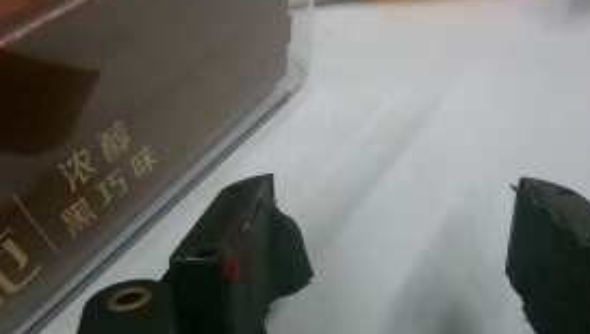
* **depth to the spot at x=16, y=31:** 7.8 cm.
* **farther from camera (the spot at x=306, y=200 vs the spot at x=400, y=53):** The spot at x=400, y=53.
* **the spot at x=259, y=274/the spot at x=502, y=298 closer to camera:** The spot at x=259, y=274.
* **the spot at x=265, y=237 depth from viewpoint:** 8.9 cm.
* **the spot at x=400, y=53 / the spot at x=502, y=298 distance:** 10.0 cm.
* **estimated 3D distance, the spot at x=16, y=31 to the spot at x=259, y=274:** 5.4 cm.
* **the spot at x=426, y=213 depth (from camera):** 13.5 cm.
